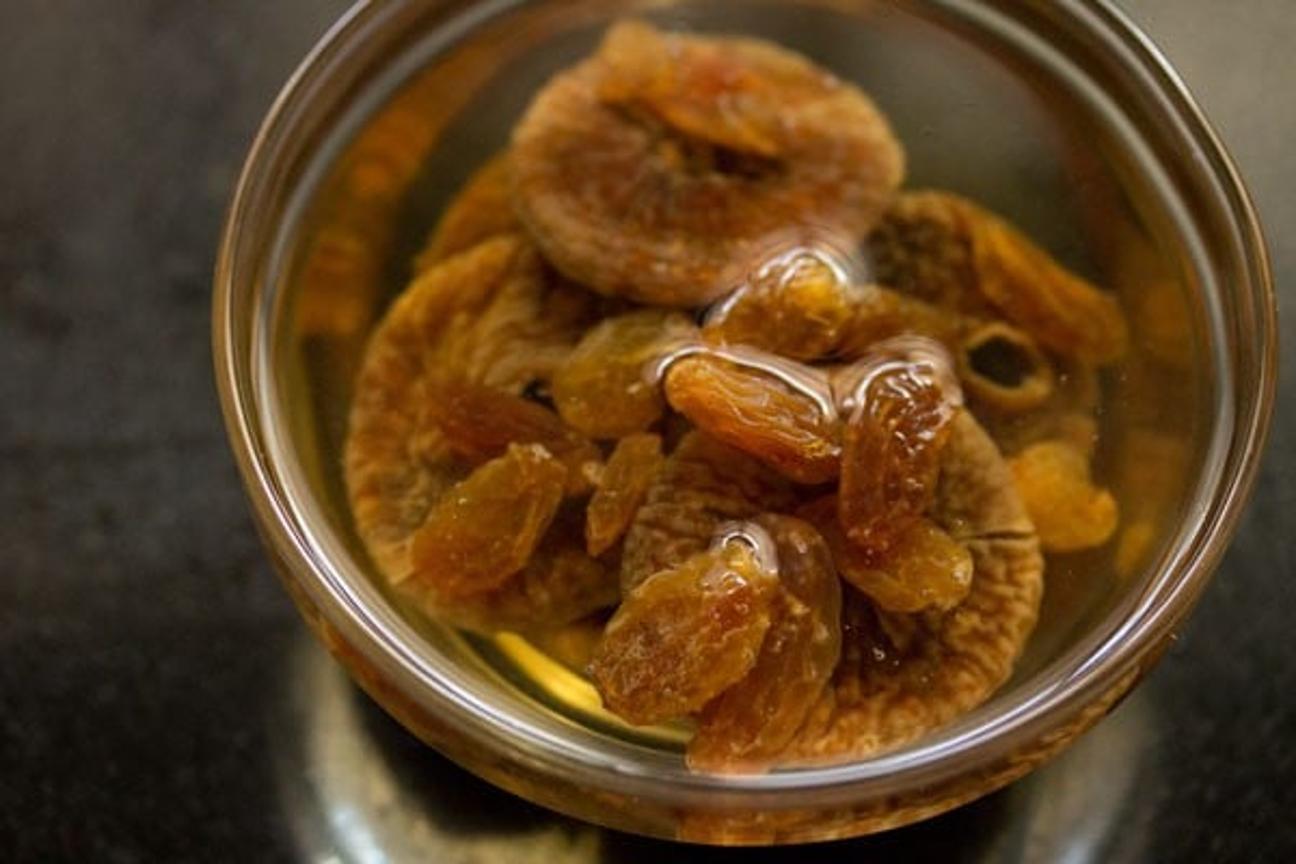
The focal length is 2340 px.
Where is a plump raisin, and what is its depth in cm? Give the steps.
Pixel: (778, 659)
Endpoints: (731, 772), (821, 538)
Size in the image = √((821 - 731)² + (772 - 538)²) = 251 px
Physical size ≈ 2.4 cm
Depth = focal length · physical size / size in the image = 2340 · 2.4 / 251 = 22.4 cm
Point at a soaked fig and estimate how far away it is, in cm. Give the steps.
Pixel: (694, 160)
Endpoints: (513, 182), (897, 143)
Size in the image = √((897 - 513)² + (182 - 143)²) = 386 px
Physical size ≈ 4.2 cm
Depth = focal length · physical size / size in the image = 2340 · 4.2 / 386 = 25.5 cm
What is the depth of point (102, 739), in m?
0.25
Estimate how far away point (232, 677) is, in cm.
25.1
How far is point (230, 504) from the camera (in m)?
0.26
